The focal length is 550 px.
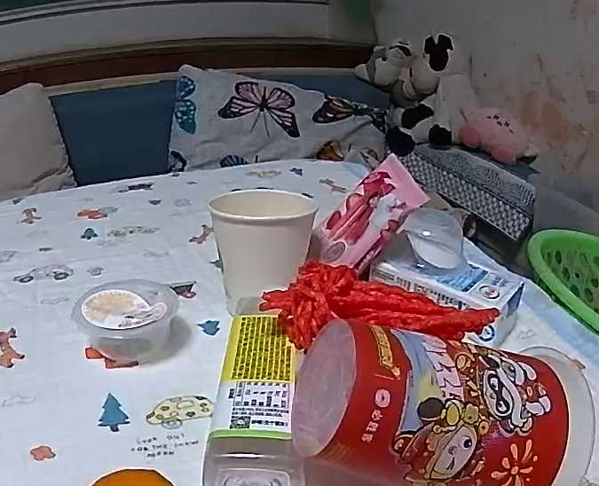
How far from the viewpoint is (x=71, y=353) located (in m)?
0.34

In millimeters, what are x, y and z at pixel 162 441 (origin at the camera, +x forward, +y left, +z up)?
(275, 73, -107)

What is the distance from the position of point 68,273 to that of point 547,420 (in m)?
0.40

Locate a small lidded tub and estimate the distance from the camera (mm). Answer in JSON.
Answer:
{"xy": [128, 316], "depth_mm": 329}

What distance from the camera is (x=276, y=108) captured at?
140.5cm

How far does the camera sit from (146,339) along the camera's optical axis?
33.6 cm

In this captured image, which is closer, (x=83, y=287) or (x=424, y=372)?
(x=424, y=372)

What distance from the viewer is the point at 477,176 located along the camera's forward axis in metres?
1.34

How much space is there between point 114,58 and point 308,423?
63.53 inches

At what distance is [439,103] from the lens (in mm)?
1475

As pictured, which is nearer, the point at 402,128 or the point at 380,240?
the point at 380,240

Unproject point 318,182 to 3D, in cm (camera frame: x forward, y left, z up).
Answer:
(71.7, -2.6, 8.0)

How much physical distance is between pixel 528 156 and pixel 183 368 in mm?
1307

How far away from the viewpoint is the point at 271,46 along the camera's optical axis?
1768mm

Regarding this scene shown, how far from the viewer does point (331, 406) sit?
191 mm

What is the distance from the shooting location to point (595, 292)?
23.77 inches

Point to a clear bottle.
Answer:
[252, 418]

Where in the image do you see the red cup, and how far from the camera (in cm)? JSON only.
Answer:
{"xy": [447, 427], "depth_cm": 18.5}

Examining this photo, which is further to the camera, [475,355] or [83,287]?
[83,287]

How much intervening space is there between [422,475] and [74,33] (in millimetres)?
2058

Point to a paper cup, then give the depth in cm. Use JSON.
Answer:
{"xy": [261, 249], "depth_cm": 36.3}
